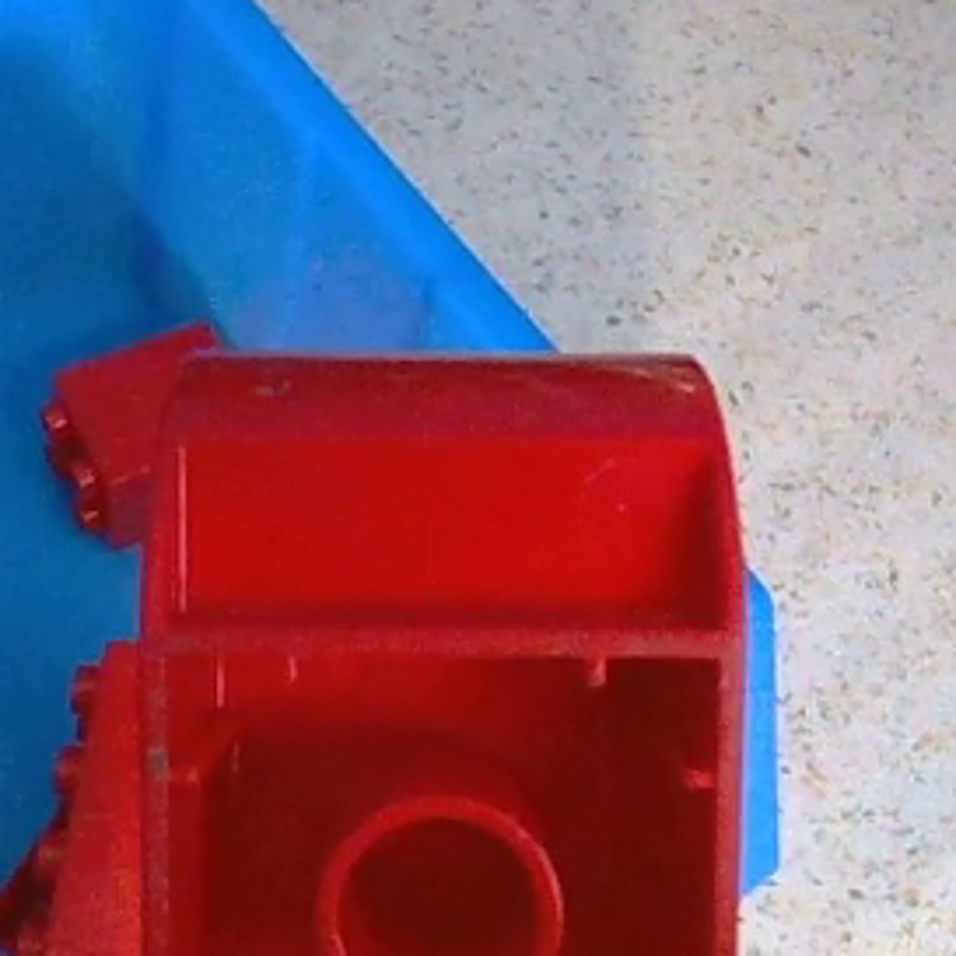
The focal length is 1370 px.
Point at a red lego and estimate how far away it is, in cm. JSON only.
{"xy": [446, 628], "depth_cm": 7.3}
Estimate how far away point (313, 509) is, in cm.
7.6
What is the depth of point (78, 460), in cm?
30.6
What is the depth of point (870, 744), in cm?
33.5
